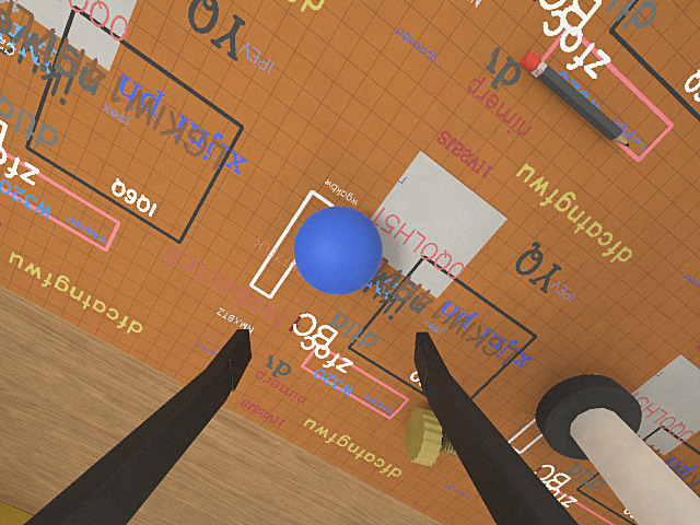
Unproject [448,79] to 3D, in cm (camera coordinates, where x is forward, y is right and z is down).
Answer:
(23.1, 7.2, -13.3)

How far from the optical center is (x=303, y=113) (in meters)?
0.240

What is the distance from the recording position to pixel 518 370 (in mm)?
309

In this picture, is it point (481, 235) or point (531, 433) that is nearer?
point (481, 235)

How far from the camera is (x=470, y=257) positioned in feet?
0.898

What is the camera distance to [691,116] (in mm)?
235

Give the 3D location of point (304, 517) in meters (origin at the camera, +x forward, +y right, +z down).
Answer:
(1.352, -0.193, 1.088)

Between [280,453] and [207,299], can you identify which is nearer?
[207,299]

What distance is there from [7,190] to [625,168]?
1.644ft

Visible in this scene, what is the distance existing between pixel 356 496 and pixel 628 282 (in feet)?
4.621

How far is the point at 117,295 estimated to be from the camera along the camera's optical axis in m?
0.294

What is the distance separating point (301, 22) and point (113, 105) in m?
0.155

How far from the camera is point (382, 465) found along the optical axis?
0.353 m

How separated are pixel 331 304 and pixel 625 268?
0.256 metres

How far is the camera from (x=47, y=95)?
241 millimetres

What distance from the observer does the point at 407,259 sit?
27.6cm

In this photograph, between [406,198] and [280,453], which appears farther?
[280,453]

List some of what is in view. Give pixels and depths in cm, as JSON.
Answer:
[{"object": "ball", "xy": [338, 251], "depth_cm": 20.6}, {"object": "pencil", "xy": [572, 97], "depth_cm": 22.4}, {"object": "bolt", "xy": [426, 438], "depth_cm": 28.6}]
